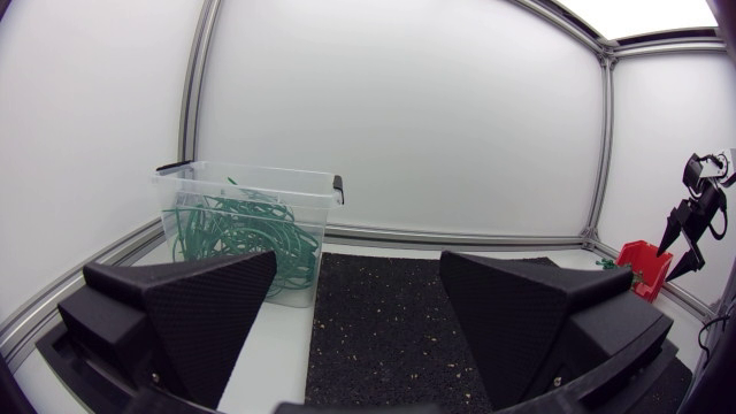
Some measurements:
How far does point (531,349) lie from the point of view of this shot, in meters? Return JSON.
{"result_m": 0.047}
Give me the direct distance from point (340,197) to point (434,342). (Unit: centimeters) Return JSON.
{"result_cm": 22.5}
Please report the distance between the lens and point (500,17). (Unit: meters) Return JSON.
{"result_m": 0.562}
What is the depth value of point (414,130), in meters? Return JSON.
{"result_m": 0.618}
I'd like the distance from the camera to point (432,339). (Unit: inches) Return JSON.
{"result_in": 11.3}
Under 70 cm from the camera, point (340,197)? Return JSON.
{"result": true}
